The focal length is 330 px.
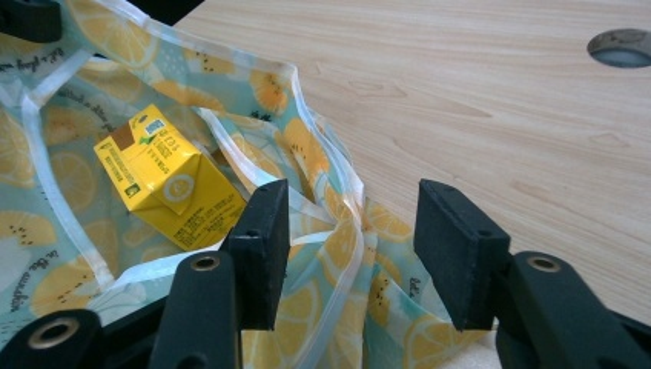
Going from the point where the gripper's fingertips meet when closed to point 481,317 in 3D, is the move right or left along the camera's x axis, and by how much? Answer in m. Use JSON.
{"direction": "right", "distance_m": 0.027}

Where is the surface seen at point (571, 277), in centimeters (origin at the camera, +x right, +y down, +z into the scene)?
(4.7, 1.8, 6.3)

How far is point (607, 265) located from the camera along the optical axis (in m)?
0.175

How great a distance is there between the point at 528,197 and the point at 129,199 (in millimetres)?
223

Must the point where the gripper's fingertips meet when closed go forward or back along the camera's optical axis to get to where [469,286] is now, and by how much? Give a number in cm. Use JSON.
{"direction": "back", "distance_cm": 3.8}

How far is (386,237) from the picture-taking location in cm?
19.9

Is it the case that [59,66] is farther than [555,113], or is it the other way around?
[555,113]

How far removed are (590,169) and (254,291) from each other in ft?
0.747

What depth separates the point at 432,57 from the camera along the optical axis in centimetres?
30.7

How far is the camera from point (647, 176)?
0.643 feet

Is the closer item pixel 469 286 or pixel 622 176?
pixel 469 286

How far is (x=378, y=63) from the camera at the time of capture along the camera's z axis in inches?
12.70

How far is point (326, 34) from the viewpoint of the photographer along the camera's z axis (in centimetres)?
37.8

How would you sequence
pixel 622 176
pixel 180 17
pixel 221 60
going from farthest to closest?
pixel 180 17 → pixel 622 176 → pixel 221 60

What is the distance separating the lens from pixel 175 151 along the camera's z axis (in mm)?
154

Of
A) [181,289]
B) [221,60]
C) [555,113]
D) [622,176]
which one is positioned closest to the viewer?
[181,289]

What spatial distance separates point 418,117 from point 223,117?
0.157 meters

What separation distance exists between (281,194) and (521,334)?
0.064 m

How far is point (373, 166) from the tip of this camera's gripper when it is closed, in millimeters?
146

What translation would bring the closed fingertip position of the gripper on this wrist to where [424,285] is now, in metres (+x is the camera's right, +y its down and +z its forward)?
(0.046, 0.047, 0.071)

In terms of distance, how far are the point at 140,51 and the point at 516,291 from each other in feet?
0.609

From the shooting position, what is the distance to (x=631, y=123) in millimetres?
217

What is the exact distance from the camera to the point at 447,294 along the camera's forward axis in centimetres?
8.4

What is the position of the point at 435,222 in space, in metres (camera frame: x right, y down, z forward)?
(0.030, 0.010, 0.089)

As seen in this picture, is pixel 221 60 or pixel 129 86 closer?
pixel 221 60

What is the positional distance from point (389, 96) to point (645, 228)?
0.631 ft

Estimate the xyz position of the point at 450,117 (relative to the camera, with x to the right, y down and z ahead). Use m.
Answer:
(0.099, -0.053, 0.260)
